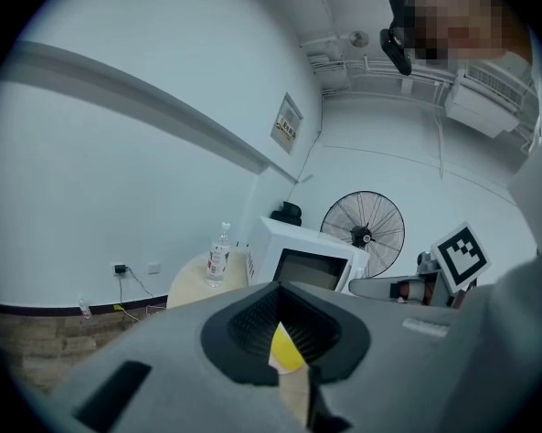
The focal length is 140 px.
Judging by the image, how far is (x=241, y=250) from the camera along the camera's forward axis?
2.701 feet

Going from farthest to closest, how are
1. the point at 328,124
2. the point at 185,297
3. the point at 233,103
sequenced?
the point at 328,124
the point at 233,103
the point at 185,297

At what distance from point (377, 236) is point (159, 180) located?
1.730 metres

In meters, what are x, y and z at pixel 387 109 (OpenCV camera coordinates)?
(1.657, -1.550, 1.286)

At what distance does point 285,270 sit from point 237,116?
3.476 feet

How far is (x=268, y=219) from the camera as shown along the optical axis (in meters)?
0.643

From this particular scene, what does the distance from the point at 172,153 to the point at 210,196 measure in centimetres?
44.8

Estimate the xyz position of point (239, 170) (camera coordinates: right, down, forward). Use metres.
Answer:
(-0.303, -0.436, 1.252)

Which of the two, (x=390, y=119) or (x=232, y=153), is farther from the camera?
(x=390, y=119)

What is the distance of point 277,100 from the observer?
3.626 feet

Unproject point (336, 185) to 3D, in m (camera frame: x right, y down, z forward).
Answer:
(0.861, -0.404, 1.678)

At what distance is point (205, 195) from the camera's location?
105.4cm

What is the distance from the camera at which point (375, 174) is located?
4.659 feet

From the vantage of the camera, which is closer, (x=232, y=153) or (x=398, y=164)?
(x=232, y=153)

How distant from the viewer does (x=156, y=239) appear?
819mm

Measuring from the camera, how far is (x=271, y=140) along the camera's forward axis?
1229 millimetres

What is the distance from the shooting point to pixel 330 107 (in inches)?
69.90

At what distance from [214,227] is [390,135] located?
2396mm

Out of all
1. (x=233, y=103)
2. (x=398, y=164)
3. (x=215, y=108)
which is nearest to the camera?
(x=215, y=108)

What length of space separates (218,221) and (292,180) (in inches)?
45.02

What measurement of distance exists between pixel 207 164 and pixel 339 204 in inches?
44.21

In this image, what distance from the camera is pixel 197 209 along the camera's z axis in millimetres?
1033
